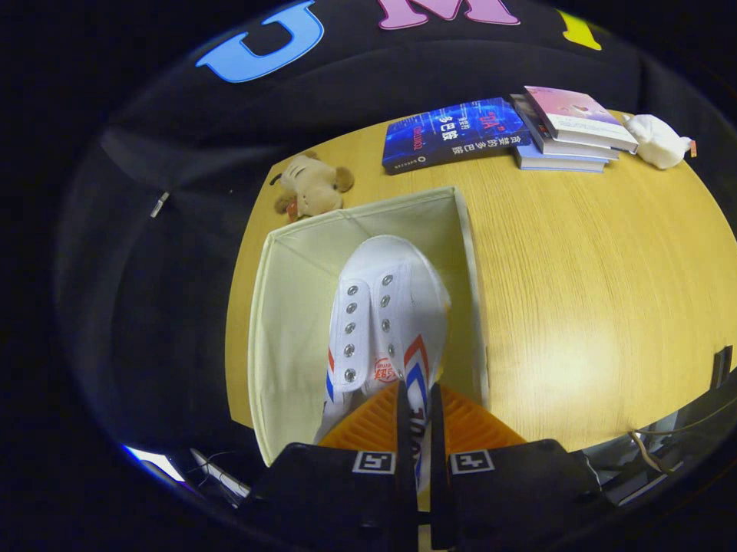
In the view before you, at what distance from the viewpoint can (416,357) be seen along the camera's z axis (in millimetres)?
136

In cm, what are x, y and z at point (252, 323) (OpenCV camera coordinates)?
(-11.8, 5.1, 22.9)

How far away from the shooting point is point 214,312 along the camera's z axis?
806 millimetres

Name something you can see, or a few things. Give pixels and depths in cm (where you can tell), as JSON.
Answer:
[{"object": "white plush toy", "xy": [658, 140]}, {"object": "brown plush toy", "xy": [311, 185], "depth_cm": 45.7}, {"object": "blue book", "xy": [451, 134], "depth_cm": 35.8}, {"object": "wooden table", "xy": [600, 291], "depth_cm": 22.0}, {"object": "open box", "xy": [285, 307], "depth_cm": 26.2}, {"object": "white shoe", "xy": [385, 307], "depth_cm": 16.2}]

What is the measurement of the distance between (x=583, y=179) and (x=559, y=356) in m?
0.339

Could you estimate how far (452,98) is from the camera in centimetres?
50.4

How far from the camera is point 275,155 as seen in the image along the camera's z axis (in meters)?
0.740

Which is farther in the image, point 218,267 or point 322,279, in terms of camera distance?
point 218,267

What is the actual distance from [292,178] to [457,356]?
51.3cm

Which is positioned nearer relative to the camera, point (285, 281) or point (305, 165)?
point (285, 281)

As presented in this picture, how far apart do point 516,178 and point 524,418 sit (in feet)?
1.357

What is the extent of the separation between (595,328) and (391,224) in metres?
0.283

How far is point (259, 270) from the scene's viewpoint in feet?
0.823

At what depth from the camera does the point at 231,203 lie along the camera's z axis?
886 millimetres

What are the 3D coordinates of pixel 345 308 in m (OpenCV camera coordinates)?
(-0.016, 0.026, 0.174)

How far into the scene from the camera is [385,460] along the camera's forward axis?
0.062 meters

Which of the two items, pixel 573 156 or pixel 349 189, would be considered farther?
pixel 349 189

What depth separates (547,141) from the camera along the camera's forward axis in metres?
0.262
